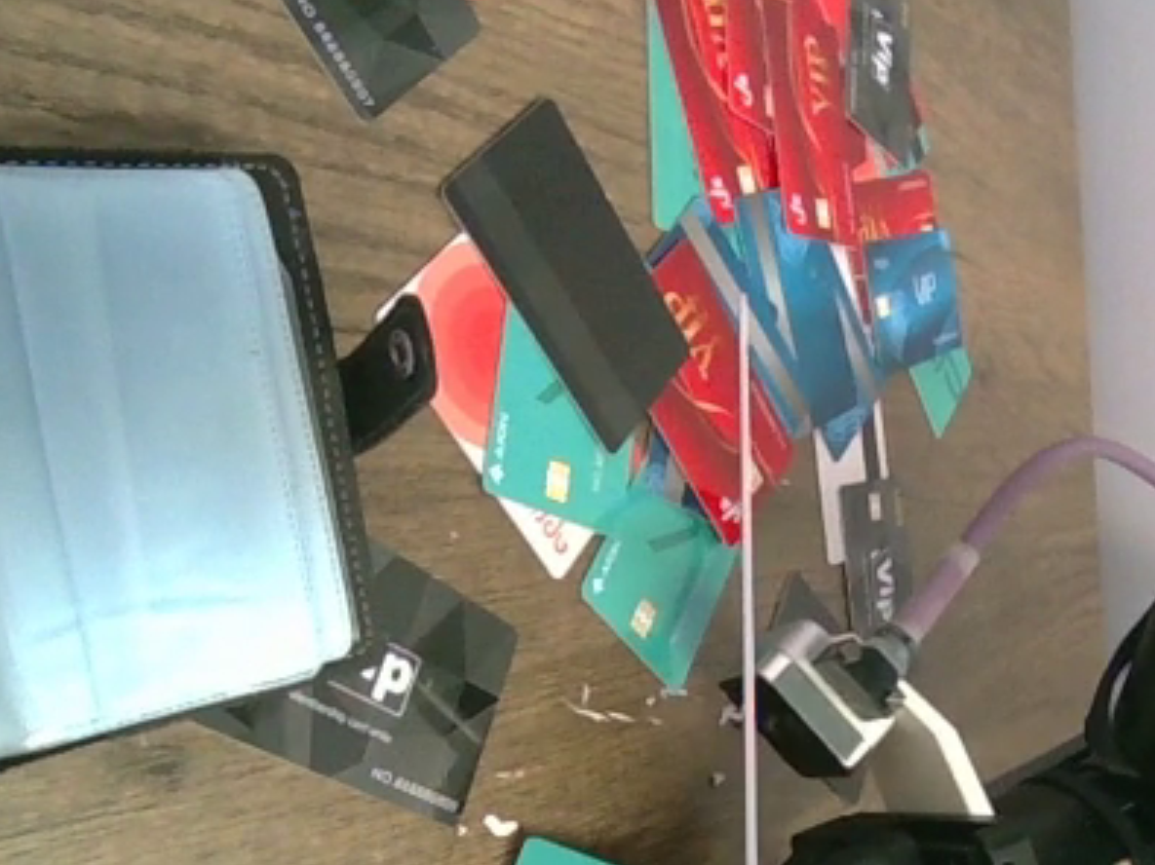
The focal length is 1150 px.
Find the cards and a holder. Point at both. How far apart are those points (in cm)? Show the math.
Cards: at (779, 124), depth ≈ 40.7 cm
Holder: at (62, 474), depth ≈ 19.6 cm
Offset in the image plane ≈ 19.7 cm
Depth offset = 40.7 - 19.6 = 21.1 cm
Distance = sqrt(offset in the image plane^2 + depth offset^2) = sqrt(19.7^2 + 21.1^2) = 28.9 cm
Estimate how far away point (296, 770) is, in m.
0.247
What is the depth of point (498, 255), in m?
0.297
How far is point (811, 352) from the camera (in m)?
0.423
